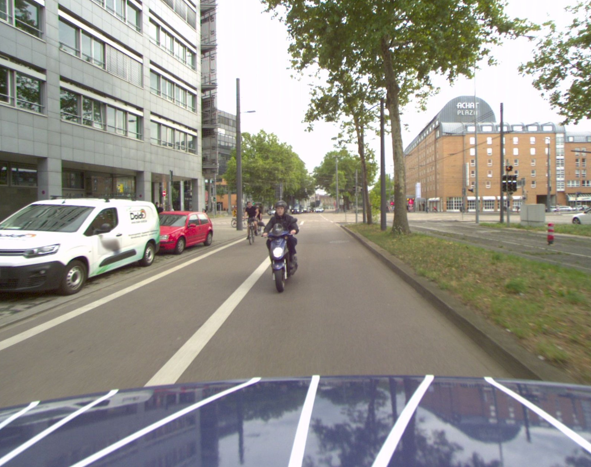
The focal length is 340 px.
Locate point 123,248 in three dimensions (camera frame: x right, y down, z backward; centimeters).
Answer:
(-399, 33, -820)

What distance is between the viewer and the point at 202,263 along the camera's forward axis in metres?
10.7

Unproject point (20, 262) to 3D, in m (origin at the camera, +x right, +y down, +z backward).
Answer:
(-4.46, 0.45, -5.86)

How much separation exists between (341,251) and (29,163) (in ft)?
49.2

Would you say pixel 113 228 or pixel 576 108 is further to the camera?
pixel 576 108

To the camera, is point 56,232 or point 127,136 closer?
point 56,232

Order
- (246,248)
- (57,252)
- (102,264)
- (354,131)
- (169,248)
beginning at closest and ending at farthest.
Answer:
(57,252) < (102,264) < (169,248) < (246,248) < (354,131)

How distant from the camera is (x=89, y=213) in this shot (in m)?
7.37

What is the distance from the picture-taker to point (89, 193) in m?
20.5

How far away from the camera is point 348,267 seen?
8.91 metres

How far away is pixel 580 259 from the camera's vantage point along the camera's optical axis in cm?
938

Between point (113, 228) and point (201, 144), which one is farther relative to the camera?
point (201, 144)

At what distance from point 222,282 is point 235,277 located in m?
0.45

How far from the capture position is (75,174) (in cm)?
2182

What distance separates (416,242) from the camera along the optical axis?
11.8 metres

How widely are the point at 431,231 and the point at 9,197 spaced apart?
2187 centimetres

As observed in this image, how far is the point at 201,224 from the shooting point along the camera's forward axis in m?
13.4

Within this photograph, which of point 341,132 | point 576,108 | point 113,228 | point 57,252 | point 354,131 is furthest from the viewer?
point 341,132

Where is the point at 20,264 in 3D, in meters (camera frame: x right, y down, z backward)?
(-4.45, 0.48, -5.86)

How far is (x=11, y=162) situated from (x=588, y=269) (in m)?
21.9

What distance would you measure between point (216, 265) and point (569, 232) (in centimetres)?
1757

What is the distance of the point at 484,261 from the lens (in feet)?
27.4

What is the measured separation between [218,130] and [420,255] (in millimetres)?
22956
